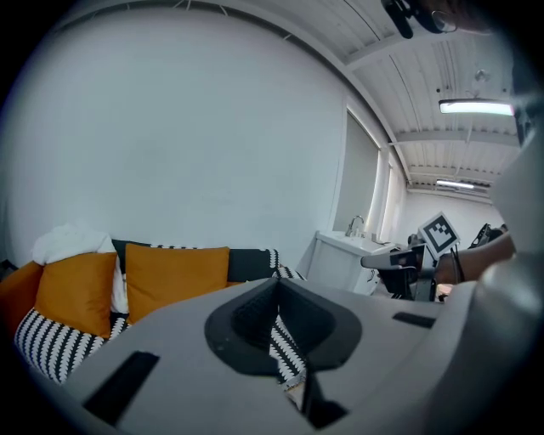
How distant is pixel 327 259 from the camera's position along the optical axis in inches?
40.08

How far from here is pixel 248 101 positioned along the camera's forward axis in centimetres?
68.0

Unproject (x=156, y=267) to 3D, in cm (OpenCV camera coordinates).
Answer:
(-54.4, 23.7, 45.8)

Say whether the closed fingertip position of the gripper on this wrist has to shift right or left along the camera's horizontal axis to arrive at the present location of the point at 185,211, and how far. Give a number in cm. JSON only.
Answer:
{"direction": "left", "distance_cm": 49.5}

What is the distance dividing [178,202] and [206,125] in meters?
0.473

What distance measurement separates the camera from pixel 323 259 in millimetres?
1053

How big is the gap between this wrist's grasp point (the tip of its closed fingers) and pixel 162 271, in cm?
66.2

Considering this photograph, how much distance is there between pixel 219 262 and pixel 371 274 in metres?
1.244

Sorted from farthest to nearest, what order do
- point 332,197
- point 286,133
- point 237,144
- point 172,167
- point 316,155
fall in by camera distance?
1. point 332,197
2. point 316,155
3. point 286,133
4. point 237,144
5. point 172,167

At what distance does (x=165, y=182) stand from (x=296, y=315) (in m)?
0.807

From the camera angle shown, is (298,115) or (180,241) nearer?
(180,241)

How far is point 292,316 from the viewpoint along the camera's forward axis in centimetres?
8.3

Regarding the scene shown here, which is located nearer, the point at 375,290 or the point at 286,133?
the point at 286,133

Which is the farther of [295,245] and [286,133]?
[295,245]

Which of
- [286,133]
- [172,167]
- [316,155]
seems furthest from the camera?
[316,155]

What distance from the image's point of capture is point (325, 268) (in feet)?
3.358

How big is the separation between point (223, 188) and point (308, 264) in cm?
99.7

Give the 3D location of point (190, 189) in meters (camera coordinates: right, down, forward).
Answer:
(-0.454, -0.154, 0.633)

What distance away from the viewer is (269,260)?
0.850 m

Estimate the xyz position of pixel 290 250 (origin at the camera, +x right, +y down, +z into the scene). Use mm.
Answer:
(144, 276, 1030)

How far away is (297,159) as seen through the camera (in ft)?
3.033

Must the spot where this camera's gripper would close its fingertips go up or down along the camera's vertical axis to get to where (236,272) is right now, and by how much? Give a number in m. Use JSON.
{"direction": "down", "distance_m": 0.283}

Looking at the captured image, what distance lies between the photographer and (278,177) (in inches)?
34.43

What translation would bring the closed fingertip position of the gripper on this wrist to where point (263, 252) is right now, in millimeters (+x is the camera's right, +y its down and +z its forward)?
(-74, 191, 739)

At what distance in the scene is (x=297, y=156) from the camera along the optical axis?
3.028ft

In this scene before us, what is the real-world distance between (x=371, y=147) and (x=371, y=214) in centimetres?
123.8

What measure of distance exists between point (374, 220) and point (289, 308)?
2.734m
